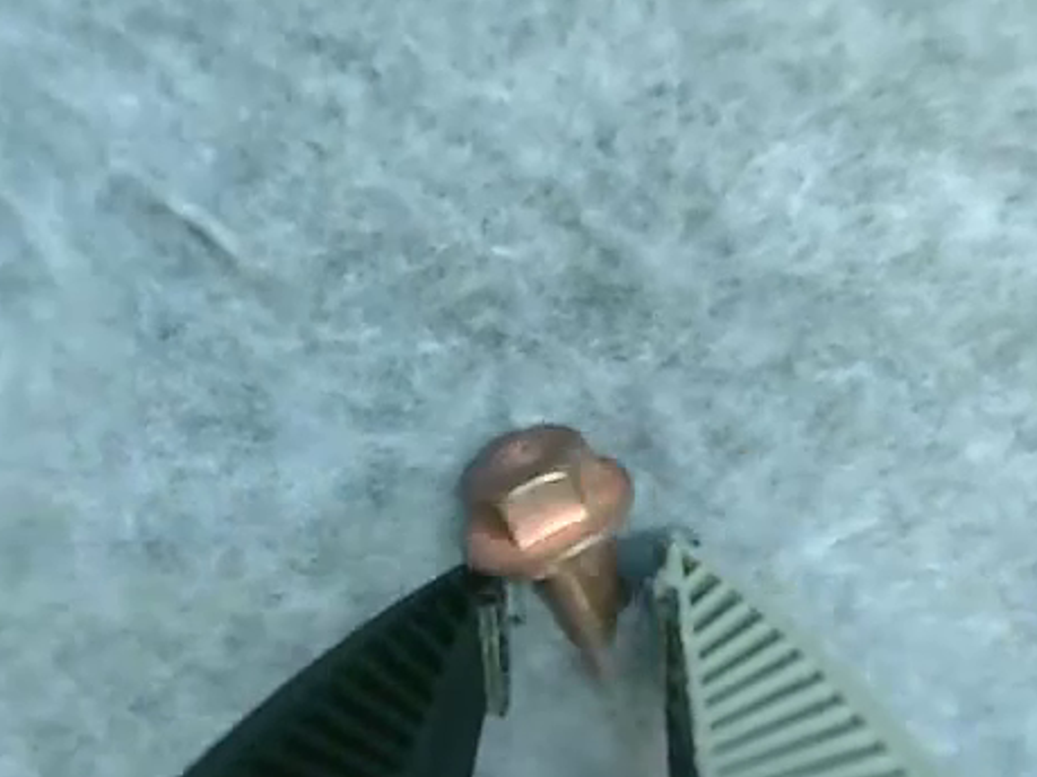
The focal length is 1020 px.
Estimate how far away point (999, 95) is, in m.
0.101
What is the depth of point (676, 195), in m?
0.107
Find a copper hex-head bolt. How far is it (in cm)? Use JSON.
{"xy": [547, 504], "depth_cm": 11.2}
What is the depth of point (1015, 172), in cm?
10.4
